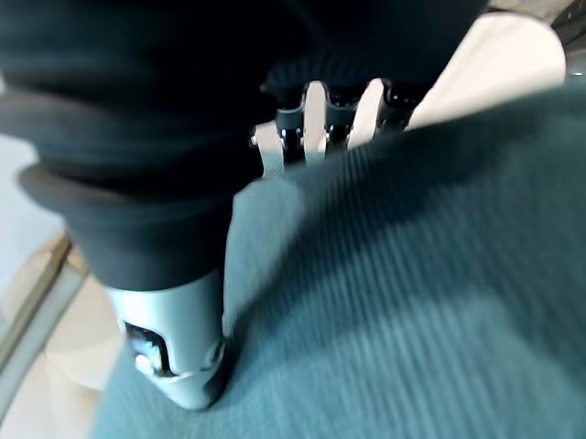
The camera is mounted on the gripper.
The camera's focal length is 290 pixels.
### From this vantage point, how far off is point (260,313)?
10 cm

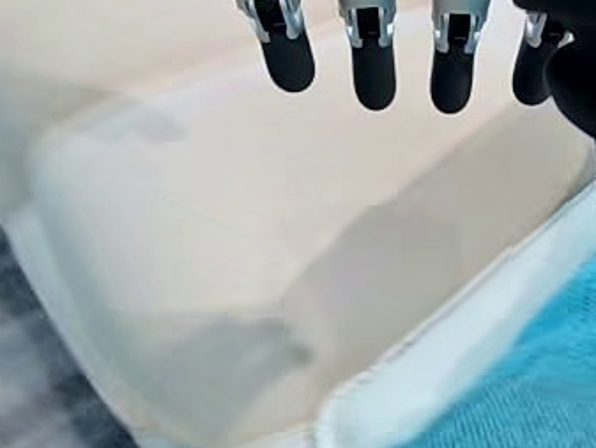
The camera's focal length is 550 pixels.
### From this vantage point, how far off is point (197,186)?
28 cm

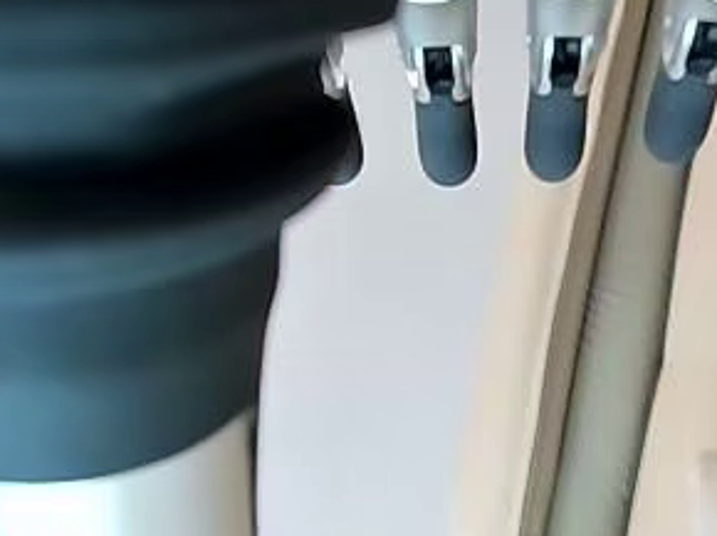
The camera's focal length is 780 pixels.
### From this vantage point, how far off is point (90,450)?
6 cm

